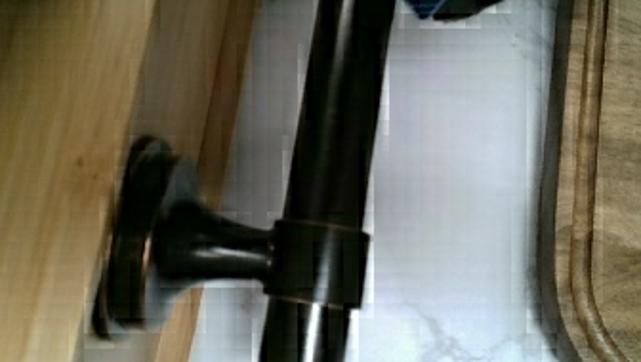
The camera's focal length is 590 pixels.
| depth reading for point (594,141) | 255mm |
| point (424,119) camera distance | 261mm |
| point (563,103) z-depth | 258mm |
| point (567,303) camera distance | 237mm |
